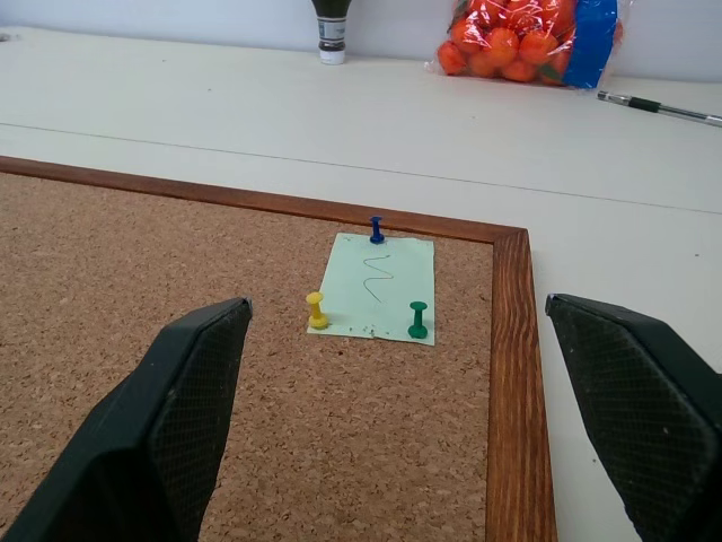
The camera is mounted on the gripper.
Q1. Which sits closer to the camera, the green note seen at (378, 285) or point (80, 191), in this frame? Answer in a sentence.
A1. It looks like the green note seen at (378, 285) is nearer.

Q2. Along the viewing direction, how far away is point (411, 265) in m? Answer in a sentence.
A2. The depth is 0.213 meters.

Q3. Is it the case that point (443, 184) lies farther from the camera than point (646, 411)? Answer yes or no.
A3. Yes

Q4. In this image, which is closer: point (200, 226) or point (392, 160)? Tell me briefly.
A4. Point (200, 226), it seems.

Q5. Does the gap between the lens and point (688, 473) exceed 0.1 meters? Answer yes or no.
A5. No

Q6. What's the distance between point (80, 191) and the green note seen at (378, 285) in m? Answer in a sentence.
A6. It's about 0.200 meters.

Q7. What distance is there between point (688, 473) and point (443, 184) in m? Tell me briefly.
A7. ~0.268 meters

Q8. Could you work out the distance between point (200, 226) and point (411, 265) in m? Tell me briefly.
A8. 0.116 meters or so.

